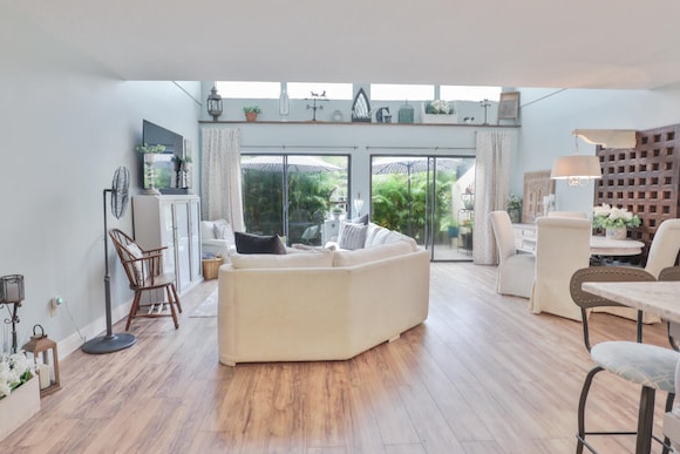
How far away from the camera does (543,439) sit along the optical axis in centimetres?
208

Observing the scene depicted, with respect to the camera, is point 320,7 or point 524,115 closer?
point 320,7

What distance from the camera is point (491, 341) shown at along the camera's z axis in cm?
344

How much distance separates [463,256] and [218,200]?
15.0 ft

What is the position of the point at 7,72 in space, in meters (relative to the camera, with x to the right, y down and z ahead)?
(-2.10, -0.98, 2.38)

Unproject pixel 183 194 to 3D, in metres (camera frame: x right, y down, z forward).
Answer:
(-2.21, -0.46, 5.42)

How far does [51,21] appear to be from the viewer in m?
2.56

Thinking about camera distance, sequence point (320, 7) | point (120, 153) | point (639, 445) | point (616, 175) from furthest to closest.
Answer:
point (616, 175)
point (120, 153)
point (320, 7)
point (639, 445)

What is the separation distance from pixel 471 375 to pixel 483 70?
8.85 ft

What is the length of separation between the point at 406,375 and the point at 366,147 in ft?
16.0

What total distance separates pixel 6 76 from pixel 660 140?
19.3 ft

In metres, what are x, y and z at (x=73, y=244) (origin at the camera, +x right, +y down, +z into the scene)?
(-2.18, 0.14, 3.12)

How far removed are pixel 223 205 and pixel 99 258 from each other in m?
3.35

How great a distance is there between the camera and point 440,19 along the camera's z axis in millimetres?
2609

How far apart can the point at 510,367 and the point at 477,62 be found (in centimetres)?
254

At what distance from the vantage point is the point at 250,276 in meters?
2.81

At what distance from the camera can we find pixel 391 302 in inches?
132

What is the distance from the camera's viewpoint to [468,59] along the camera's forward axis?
11.1 ft

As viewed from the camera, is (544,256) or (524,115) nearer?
(544,256)

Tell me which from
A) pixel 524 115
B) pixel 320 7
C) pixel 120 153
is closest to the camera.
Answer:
pixel 320 7

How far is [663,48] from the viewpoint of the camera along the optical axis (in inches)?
126

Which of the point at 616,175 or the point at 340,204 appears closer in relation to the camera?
the point at 616,175

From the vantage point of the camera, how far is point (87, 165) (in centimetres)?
330
